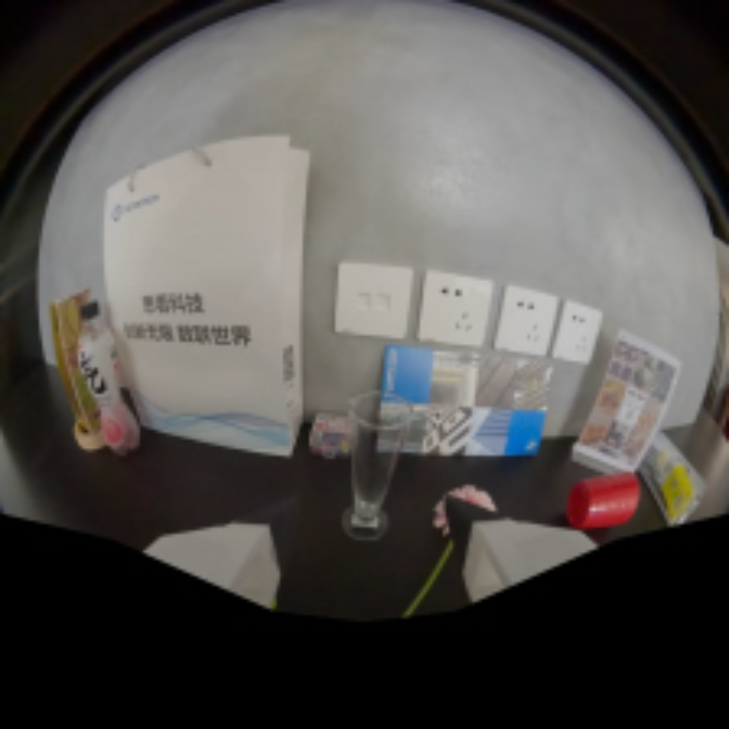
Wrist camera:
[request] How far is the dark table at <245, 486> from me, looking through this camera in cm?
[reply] About 27.9cm
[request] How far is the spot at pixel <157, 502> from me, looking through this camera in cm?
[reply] About 22.3cm
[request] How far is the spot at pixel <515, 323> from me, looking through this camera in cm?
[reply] About 32.4cm
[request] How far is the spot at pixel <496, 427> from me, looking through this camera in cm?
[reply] About 35.5cm
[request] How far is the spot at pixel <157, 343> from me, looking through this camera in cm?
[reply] About 26.3cm
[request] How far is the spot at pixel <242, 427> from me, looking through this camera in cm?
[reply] About 31.6cm
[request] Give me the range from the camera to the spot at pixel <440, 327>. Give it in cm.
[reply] About 33.0cm
